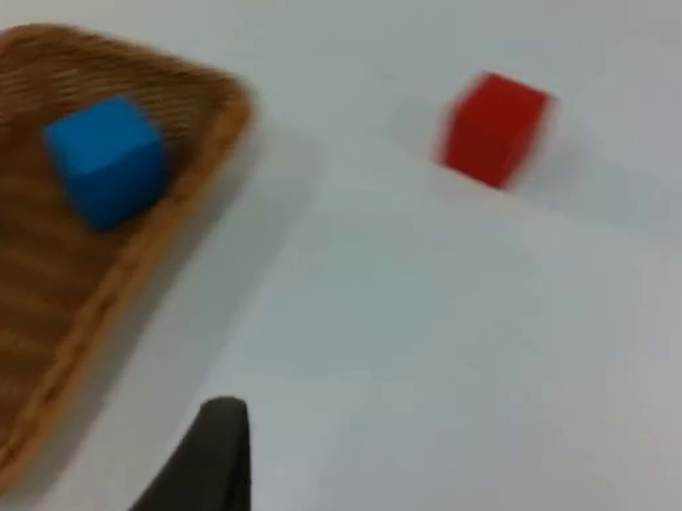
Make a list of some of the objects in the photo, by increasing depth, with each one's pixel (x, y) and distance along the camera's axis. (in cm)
- blue cube: [111, 163], 45.7 cm
- red cube: [494, 127], 49.2 cm

